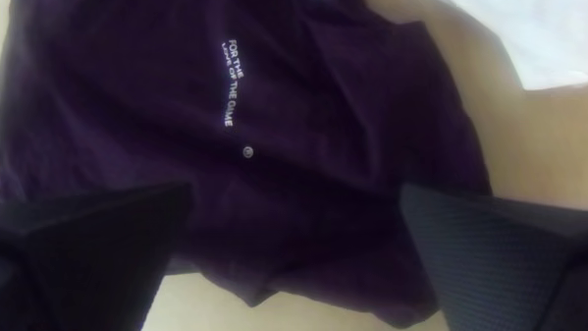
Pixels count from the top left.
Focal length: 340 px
Query: Depth estimate for the shirt near (152,78), please. A rough figure will do. Don't use digits.
Result: Thirty centimetres
Query: Depth estimate for the point at (359,179), please. A rough figure will do. Don't use digits.
Result: Twenty-five centimetres
Query: Depth estimate for the point at (299,31), please. A rough figure will do. Don't use digits.
Result: Twenty-seven centimetres
Query: Depth estimate for the point at (552,165), please. A rough figure will do. Don't use digits.
Result: Twenty-four centimetres
Query: Depth estimate for the point at (224,130), please. A rough figure will do. Don't use digits.
Result: Twenty-eight centimetres
Query: Depth estimate for the point at (351,78), please. A rough figure will do. Don't use digits.
Result: Twenty-five centimetres
Query: From where this photo was taken, how far away is the point at (400,134)? A rough figure will do. Don't use digits.
Result: Twenty-four centimetres
